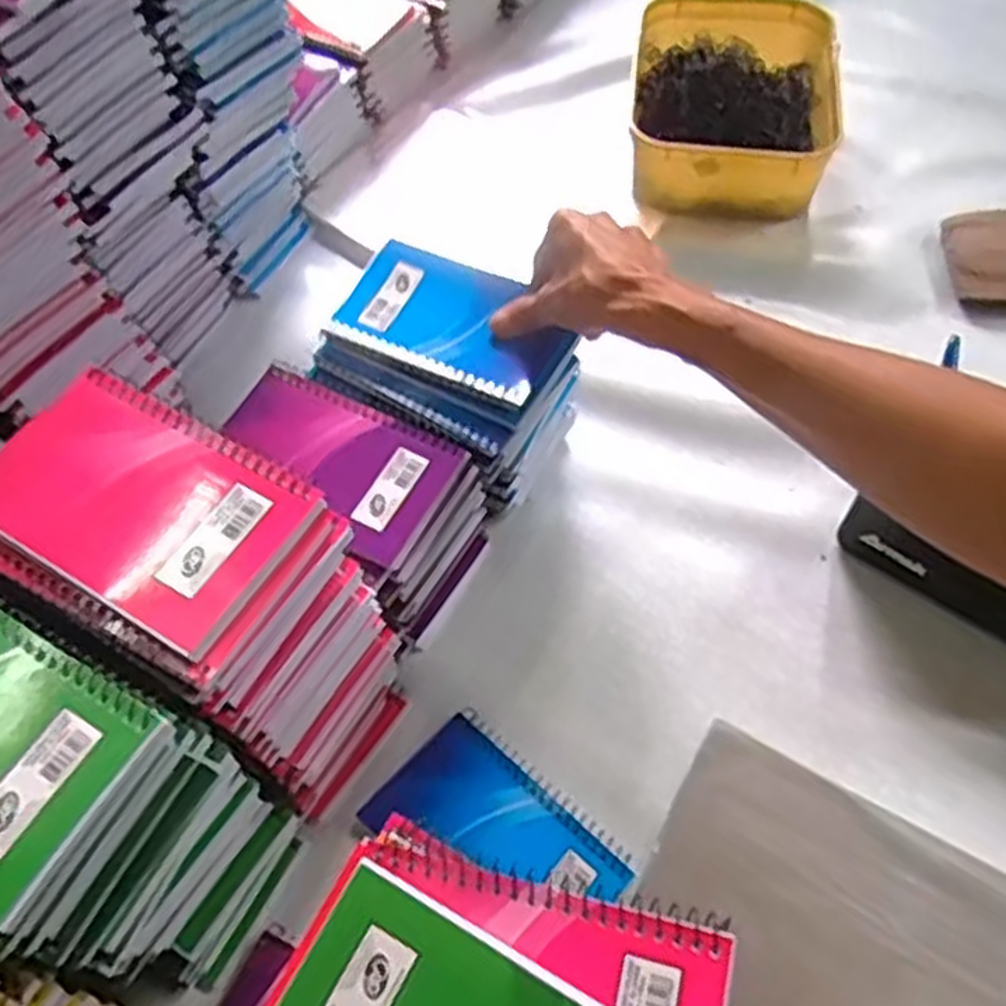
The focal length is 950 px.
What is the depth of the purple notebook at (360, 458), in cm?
52.1
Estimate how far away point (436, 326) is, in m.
0.558
